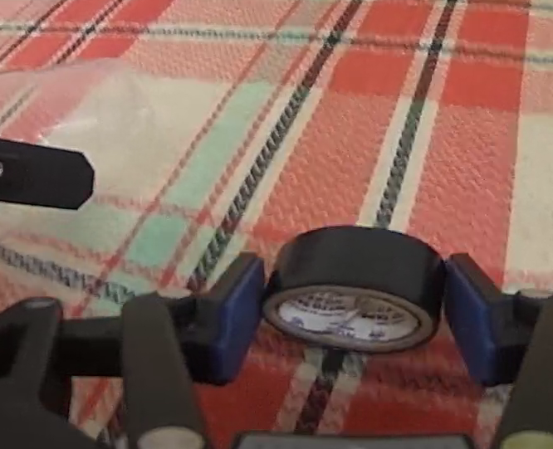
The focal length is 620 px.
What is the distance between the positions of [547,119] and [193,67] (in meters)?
0.17

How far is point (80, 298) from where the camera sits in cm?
19.8

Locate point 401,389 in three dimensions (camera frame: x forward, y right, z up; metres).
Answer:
(0.158, 0.032, -0.044)

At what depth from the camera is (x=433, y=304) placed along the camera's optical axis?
12.8cm

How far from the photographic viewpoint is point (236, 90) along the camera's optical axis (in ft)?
0.88

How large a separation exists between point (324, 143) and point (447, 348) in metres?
0.10

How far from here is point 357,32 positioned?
28.6 centimetres

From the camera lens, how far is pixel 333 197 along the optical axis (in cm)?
21.4

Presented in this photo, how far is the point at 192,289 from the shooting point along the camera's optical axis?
0.19 meters

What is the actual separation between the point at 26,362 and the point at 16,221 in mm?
172

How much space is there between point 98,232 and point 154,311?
0.14 meters

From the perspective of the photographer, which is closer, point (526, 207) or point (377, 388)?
point (377, 388)

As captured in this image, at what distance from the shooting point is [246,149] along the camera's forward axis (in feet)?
0.79

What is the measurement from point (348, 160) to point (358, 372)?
0.09 meters

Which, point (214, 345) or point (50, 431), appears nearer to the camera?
point (50, 431)

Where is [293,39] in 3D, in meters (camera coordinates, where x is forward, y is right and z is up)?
(0.292, 0.008, 0.090)

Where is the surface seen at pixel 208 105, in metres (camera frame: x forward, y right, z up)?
(0.266, -0.030, 0.051)

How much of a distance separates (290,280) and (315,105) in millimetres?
134

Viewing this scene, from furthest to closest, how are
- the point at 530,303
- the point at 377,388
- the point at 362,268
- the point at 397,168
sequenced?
the point at 397,168
the point at 377,388
the point at 362,268
the point at 530,303

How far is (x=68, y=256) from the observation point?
0.703 feet

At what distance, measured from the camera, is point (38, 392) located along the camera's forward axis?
0.234 feet

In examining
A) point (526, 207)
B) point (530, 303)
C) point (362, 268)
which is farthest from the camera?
point (526, 207)

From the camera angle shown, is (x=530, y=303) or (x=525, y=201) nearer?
(x=530, y=303)
